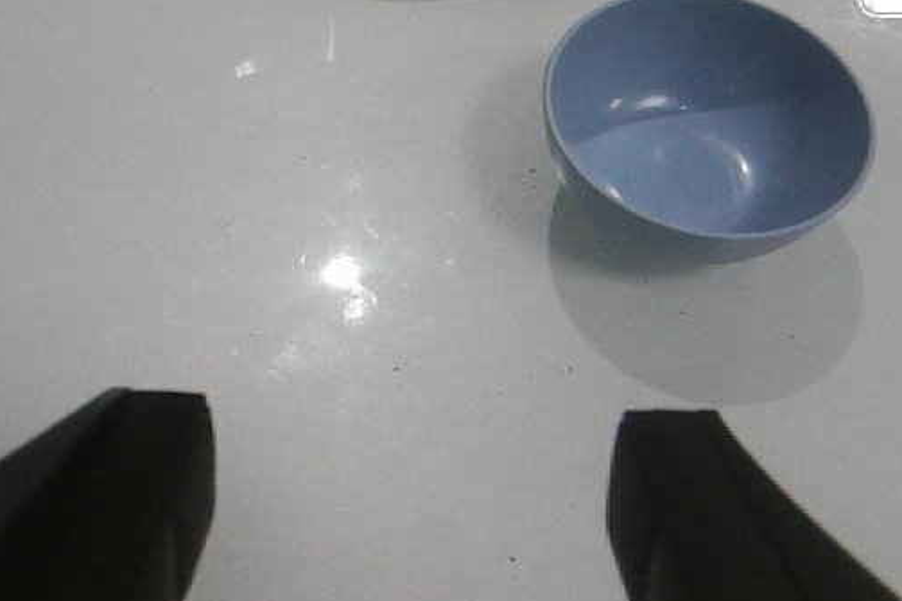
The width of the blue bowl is 5 inches.
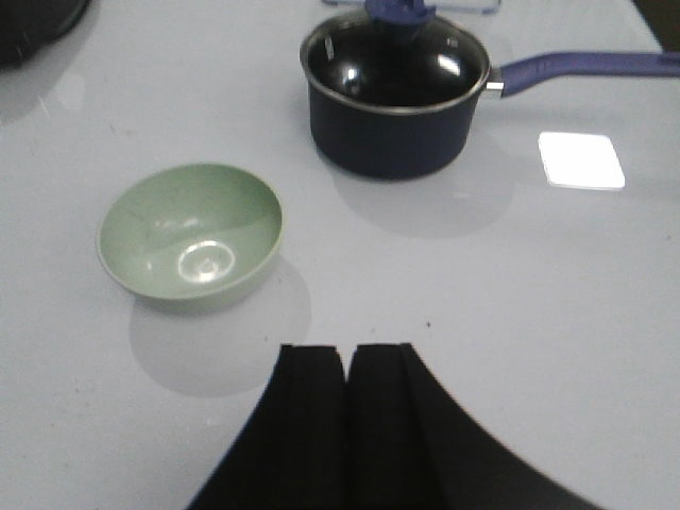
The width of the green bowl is 5 inches.
